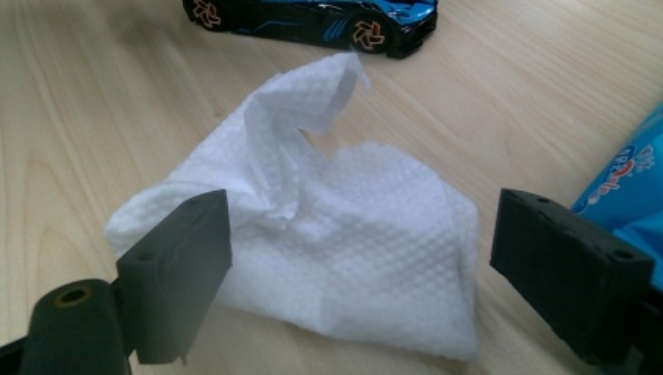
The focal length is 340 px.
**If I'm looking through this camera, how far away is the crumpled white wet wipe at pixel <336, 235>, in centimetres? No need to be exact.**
12 centimetres

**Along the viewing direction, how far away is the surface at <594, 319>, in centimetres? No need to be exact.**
6 centimetres

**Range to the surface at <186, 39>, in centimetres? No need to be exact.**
19 centimetres

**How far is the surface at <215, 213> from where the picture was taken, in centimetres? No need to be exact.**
8 centimetres

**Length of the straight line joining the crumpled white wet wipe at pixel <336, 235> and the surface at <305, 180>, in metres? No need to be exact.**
0.02 metres

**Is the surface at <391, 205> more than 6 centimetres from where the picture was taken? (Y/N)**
Y

